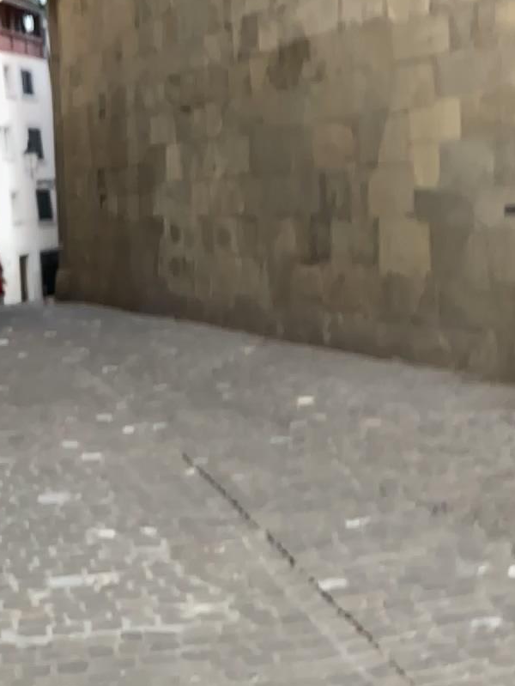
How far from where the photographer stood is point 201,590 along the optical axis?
183 inches

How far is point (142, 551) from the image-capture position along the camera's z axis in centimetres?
502

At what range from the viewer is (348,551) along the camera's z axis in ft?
16.3

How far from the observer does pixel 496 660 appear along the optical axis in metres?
3.92
